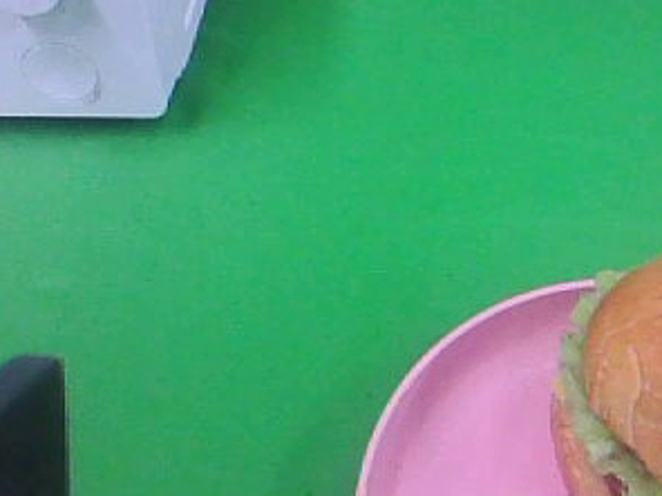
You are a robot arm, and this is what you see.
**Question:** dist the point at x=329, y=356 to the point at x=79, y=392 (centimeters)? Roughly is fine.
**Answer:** 10cm.

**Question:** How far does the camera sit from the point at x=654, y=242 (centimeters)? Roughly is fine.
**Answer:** 49cm.

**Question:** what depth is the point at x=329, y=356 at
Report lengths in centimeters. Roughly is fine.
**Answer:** 46cm.

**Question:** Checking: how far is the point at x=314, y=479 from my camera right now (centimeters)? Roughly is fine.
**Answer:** 43cm.

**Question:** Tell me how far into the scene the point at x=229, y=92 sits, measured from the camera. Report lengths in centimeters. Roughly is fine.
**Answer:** 58cm.

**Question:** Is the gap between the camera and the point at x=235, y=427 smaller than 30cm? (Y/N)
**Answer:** N.

